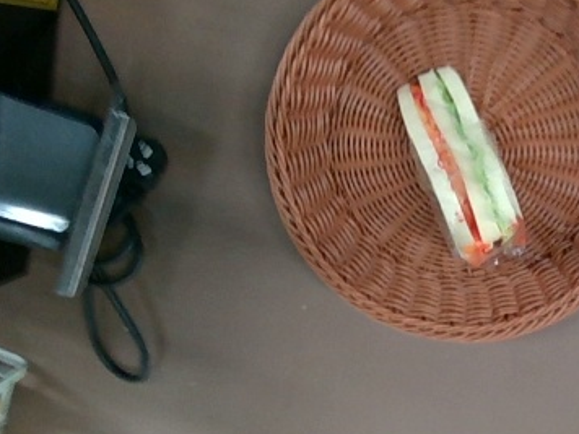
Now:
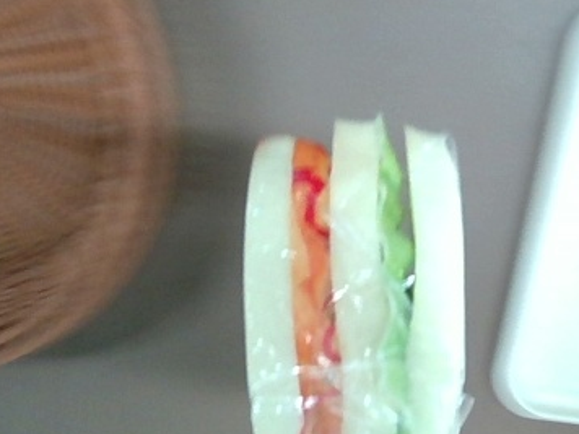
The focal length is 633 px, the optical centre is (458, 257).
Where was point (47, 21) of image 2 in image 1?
[574, 116]
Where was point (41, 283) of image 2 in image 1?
[528, 286]
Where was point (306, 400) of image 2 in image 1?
out of view
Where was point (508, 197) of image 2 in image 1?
out of view
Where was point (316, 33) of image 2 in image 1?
out of view
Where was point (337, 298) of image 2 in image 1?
out of view
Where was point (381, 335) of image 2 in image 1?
out of view
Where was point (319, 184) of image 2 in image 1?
moved
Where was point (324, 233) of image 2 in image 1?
out of view
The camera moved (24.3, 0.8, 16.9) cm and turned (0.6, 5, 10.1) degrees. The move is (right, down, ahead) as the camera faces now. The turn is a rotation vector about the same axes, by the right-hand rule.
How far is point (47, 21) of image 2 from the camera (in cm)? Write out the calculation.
In image 1: (574, 116)
Lens distortion: small
With the camera's turn undone = (574, 116) rotated by (-0.6, -5, -10.1) degrees = (492, 111)
Parallax in x = 492 − 47 = 445 px
Pixels from centre = 492 − 458 = 34 px
Depth = (focal length × move right − pixels from centre × move ahead) ÷ parallax = (633 × 24.3 − 34 × 16.9) ÷ 445 = (15381.9 − 574.6) ÷ 445 = 14807.3 ÷ 445 = 33.3 cm
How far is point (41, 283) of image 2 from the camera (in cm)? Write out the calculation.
In image 1: (528, 286)
Lens distortion: small
With the camera's turn undone = (528, 286) rotated by (-0.6, -5, -10.1) degrees = (477, 285)
Parallax in x = 477 − 41 = 436 px
Pixels from centre = 477 − 458 = 19 px
Depth = (focal length × move right − pixels from centre × move ahead) ÷ parallax = (633 × 24.3 − 19 × 16.9) ÷ 436 = (15381.9 − 321.1) ÷ 436 = 15060.8 ÷ 436 = 34.5 cm
